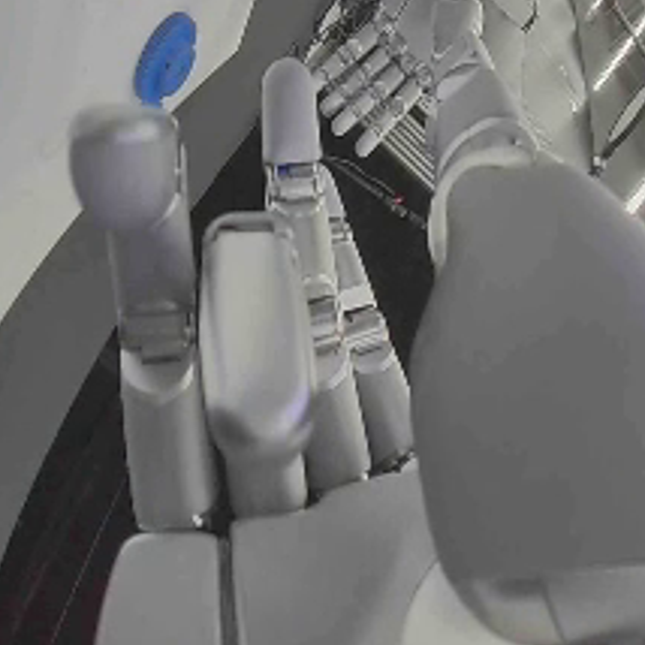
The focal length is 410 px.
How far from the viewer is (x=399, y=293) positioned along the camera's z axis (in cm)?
116.7

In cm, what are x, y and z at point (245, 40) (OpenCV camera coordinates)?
(-10.8, -26.9, 45.5)

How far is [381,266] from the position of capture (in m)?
1.160

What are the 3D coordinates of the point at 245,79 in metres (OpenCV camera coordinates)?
(-0.125, -0.275, 0.557)

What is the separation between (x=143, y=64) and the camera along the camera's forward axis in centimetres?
25.9

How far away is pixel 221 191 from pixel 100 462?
590 mm

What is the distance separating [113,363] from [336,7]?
0.804m

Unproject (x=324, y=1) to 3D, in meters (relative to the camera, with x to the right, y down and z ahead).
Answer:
(-0.022, -0.486, 0.685)

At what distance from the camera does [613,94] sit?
2610 millimetres

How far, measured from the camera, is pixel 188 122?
44.7cm

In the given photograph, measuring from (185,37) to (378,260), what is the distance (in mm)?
927

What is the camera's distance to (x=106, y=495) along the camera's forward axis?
0.802 m

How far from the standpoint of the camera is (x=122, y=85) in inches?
10.26

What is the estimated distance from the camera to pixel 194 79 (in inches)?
14.96

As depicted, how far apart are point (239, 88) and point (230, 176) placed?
506 millimetres

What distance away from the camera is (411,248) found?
1.201 metres
